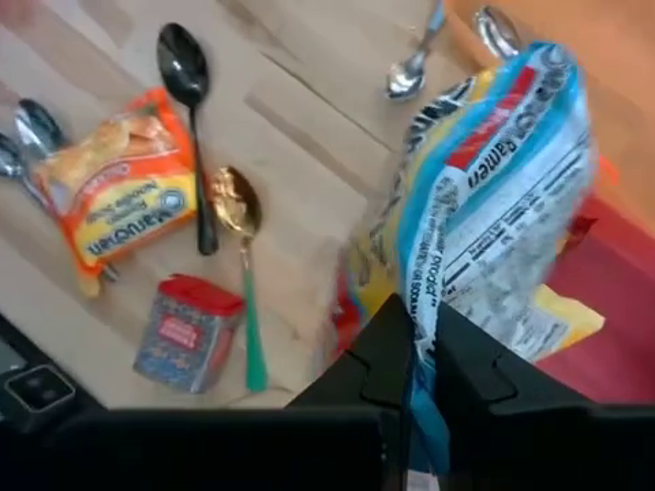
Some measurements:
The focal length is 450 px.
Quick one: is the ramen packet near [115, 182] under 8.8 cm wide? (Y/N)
N
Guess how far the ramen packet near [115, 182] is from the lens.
approximately 37.7 cm
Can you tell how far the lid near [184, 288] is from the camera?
approximately 37.1 cm
